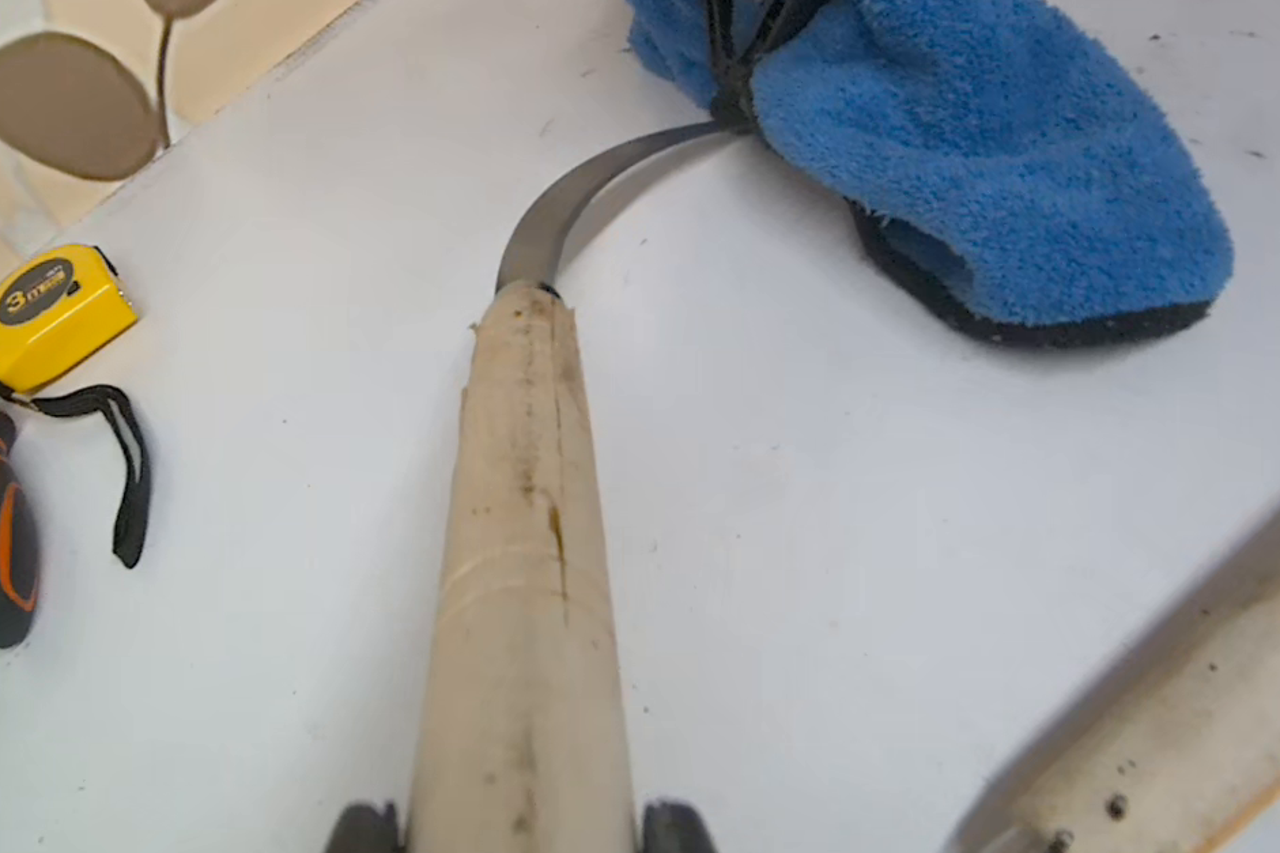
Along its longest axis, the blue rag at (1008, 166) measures 12.5 centimeters.
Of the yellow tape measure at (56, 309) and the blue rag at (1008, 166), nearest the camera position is the blue rag.
